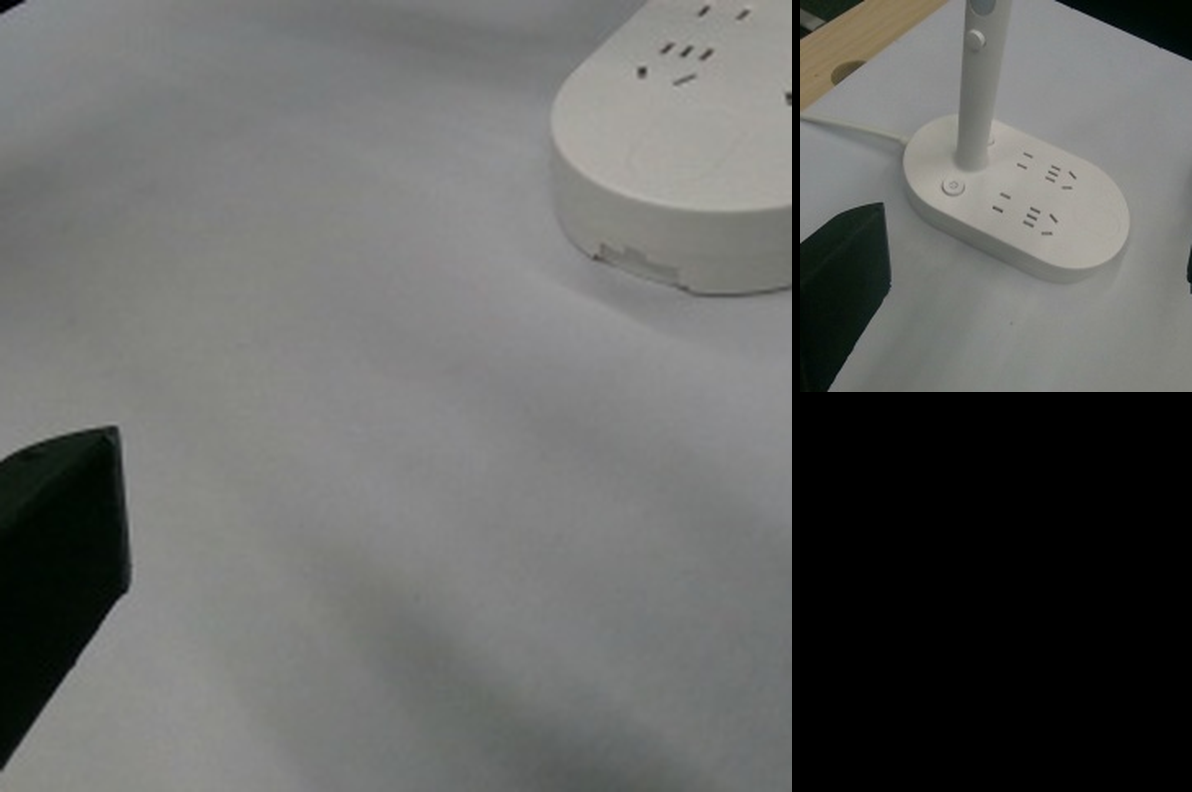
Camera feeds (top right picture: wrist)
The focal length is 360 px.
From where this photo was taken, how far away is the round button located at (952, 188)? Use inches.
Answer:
10.1 in
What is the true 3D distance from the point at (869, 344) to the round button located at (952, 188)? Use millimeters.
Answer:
114 mm
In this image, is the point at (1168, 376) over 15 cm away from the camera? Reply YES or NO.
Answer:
YES
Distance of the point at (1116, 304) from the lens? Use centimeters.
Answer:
25.8 cm
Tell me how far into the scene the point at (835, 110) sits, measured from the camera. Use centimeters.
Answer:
32.2 cm
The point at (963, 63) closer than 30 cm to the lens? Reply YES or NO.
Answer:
YES
